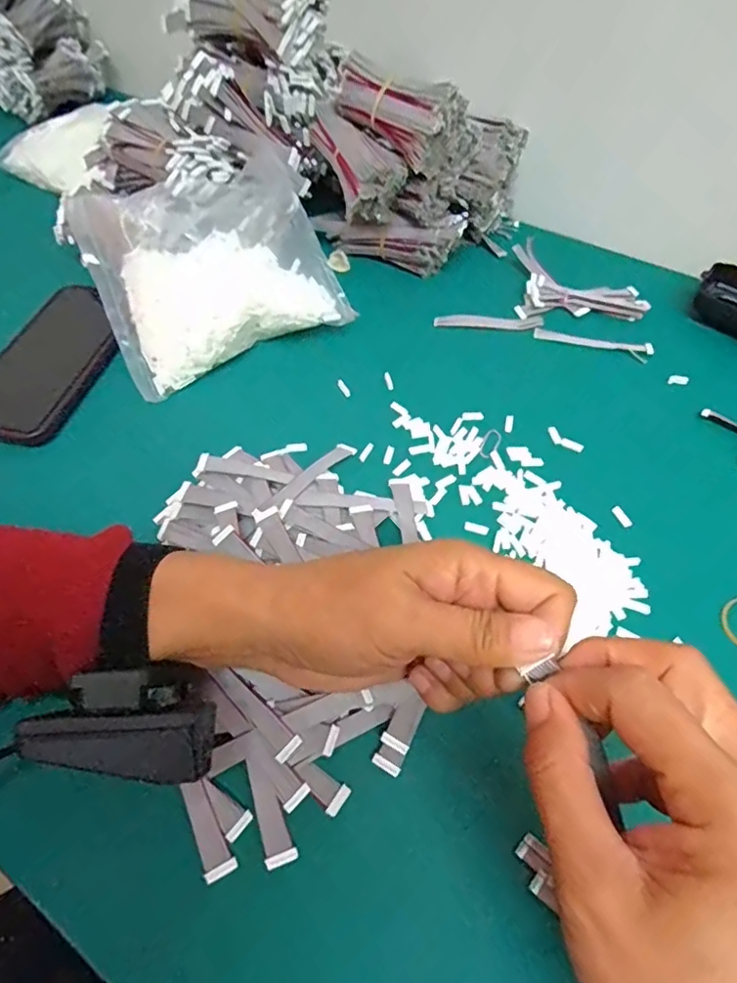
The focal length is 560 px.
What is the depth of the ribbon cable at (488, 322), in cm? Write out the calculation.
Opposite edges: (433, 322), (544, 324)
Real size ≈ 8.9 cm
Size in pixels = √((544 - 433)² + (324 - 322)²) = 111 px
Depth = focal length × real size / size in pixels = 560 × 8.9 / 111 = 44.9 cm
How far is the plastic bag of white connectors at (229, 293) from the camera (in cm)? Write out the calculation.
Opposite edges: (102, 304), (309, 219)
Real size ≈ 16.9 cm
Size in pixels = √((309 - 102)² + (304 - 219)²) = 224 px
Depth = focal length × real size / size in pixels = 560 × 16.9 / 224 = 42.2 cm
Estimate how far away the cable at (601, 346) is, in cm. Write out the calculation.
Opposite edges: (533, 337), (653, 354)
Real size ≈ 9.4 cm
Size in pixels = √((653 - 533)² + (354 - 337)²) = 121 px
Depth = focal length × real size / size in pixels = 560 × 9.4 / 121 = 43.5 cm
